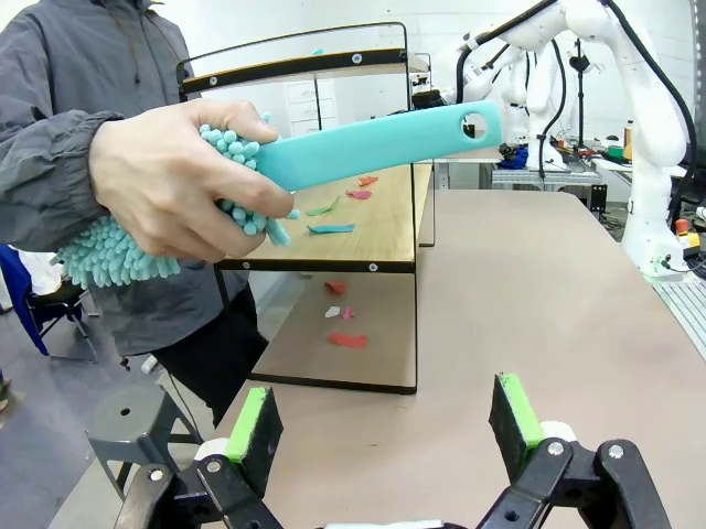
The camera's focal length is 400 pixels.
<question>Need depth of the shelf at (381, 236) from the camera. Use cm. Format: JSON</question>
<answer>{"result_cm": 40.4}</answer>
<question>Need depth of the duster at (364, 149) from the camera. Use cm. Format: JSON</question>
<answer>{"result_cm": 20.7}</answer>
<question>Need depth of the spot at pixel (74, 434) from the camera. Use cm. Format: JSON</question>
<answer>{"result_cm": 140.0}</answer>
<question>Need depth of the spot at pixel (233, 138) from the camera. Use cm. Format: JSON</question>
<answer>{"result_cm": 20.3}</answer>
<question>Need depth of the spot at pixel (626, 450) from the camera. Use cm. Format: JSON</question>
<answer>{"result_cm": 8.2}</answer>
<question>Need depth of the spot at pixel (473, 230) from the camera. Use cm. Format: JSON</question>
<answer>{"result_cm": 82.3}</answer>
